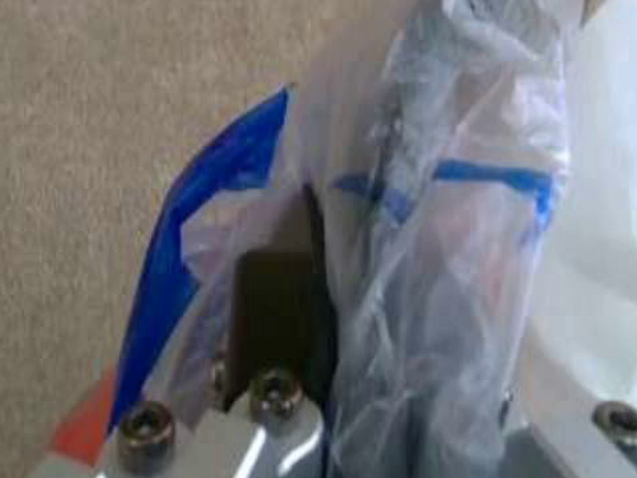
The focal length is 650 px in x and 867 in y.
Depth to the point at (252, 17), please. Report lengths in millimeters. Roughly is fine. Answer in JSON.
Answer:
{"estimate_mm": 571}
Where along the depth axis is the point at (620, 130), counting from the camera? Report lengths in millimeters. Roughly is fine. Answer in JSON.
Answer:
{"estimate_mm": 140}
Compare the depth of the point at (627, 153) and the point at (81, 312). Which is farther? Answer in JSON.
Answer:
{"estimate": "point at (81, 312)"}
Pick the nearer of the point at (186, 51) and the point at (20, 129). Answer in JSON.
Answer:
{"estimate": "point at (20, 129)"}
